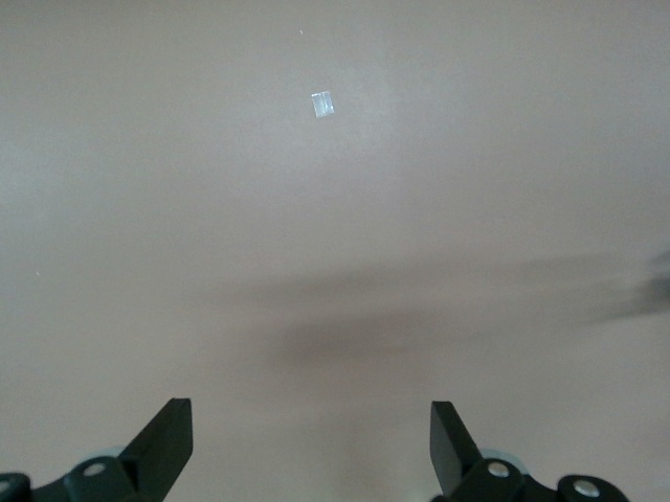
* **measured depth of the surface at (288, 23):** 51.6 centimetres
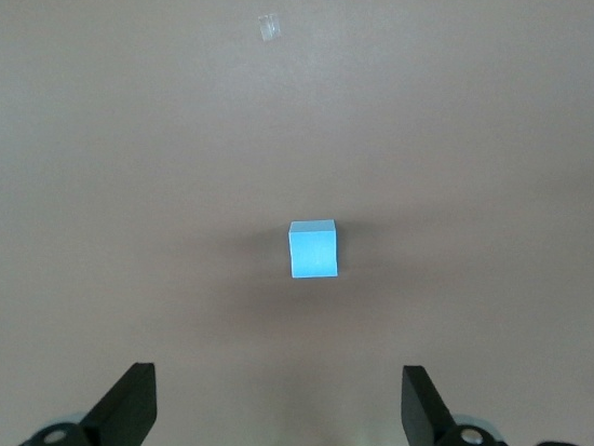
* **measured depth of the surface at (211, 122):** 55.6 centimetres
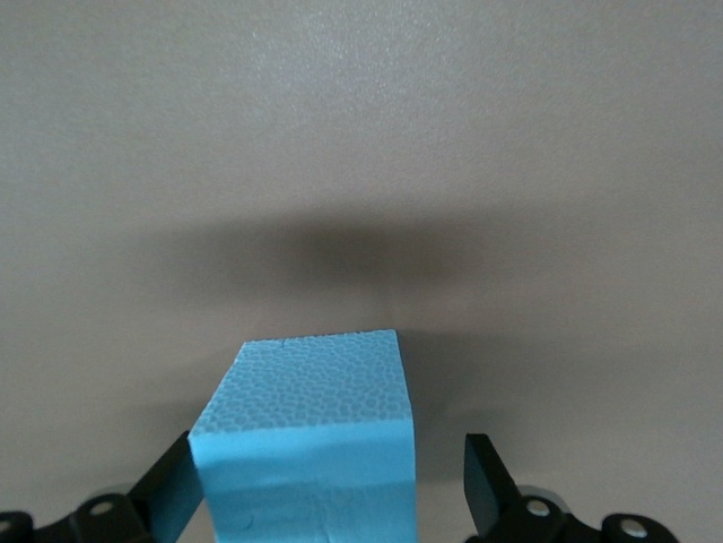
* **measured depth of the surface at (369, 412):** 11.5 centimetres
